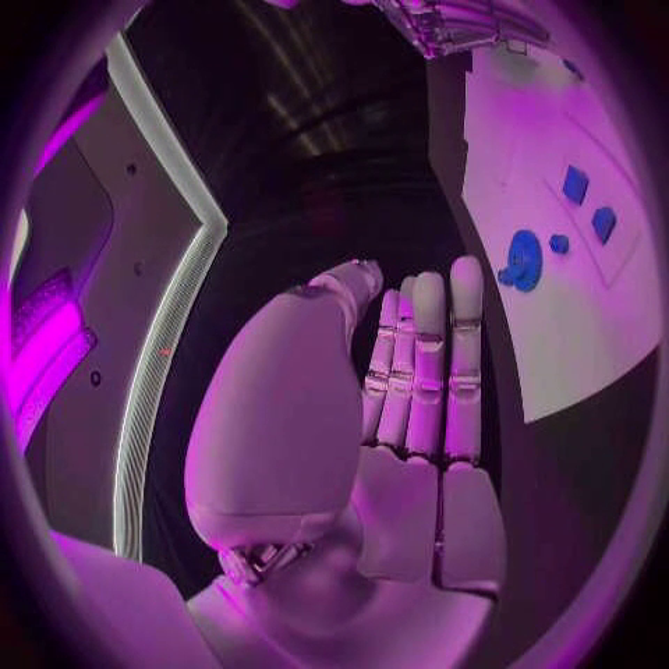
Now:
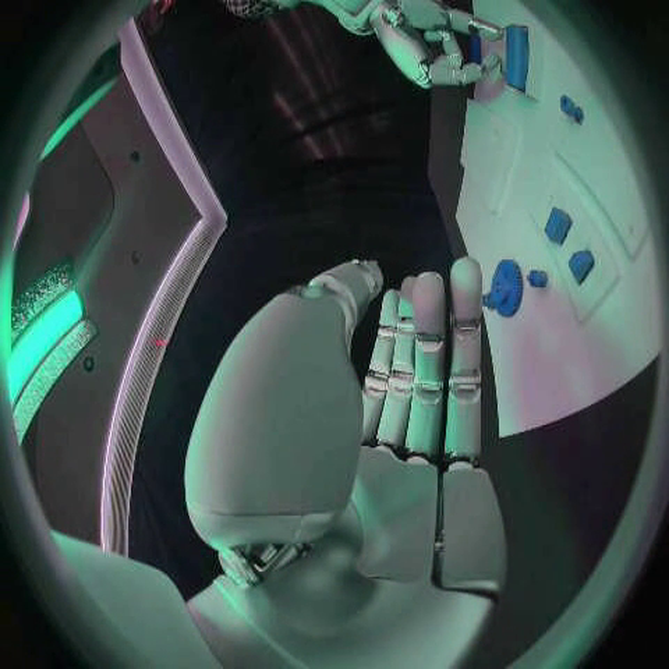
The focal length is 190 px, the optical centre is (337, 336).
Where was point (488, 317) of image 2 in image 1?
[505, 294]
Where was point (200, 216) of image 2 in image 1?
[200, 224]
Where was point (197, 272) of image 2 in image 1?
[199, 280]
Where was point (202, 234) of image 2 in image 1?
[203, 242]
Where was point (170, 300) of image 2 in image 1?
[174, 310]
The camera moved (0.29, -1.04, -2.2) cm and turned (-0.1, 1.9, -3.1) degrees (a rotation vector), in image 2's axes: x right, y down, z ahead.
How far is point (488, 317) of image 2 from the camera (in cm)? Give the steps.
Match in image 1: (505, 294)
Lens distortion: too large to triangulate
Depth by eye ≈ 22.4 cm
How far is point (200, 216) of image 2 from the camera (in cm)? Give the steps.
Match in image 1: (200, 224)
Lens distortion: too large to triangulate
Depth by eye ≈ 135.1 cm
